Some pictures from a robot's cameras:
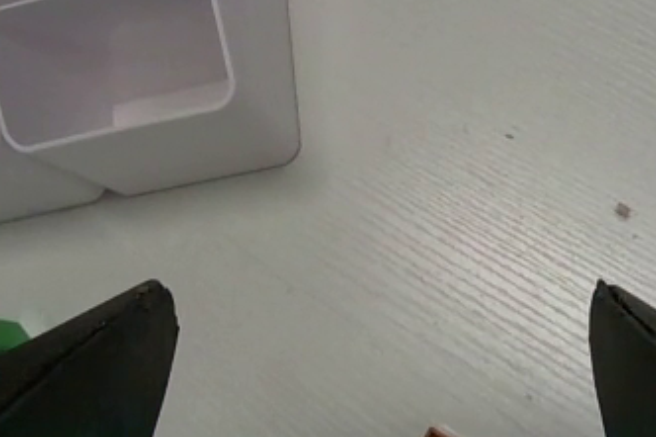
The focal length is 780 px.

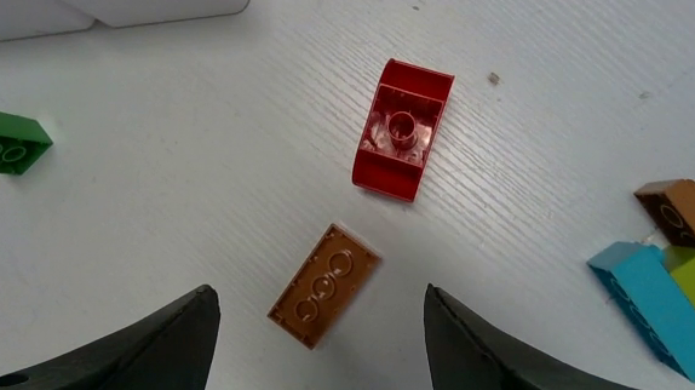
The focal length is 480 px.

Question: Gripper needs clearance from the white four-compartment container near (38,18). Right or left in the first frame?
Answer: right

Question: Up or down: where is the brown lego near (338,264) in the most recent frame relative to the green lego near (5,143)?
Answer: down

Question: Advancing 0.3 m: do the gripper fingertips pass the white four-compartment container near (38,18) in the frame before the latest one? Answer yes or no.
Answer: yes

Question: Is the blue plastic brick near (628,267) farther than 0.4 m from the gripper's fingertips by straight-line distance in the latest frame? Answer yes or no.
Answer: no

